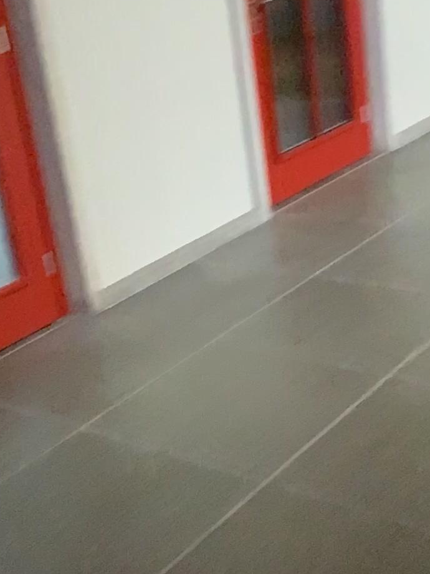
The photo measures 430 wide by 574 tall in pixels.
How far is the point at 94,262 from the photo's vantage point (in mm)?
4011

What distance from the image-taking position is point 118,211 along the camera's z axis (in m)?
4.12

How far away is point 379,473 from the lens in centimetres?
263

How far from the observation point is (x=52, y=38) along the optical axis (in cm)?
372

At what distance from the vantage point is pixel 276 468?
271 centimetres

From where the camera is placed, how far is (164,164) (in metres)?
4.34

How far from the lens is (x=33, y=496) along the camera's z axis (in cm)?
272

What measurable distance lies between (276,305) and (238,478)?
3.99 ft

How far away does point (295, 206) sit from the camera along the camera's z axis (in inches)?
194

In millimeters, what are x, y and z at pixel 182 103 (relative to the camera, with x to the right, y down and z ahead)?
(-142, -811, 4399)

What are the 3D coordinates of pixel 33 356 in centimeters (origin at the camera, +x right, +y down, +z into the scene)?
(-67, 26, 365)

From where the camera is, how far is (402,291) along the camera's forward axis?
12.4ft

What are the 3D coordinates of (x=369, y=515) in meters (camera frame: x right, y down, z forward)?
(0.38, 0.56, 2.46)
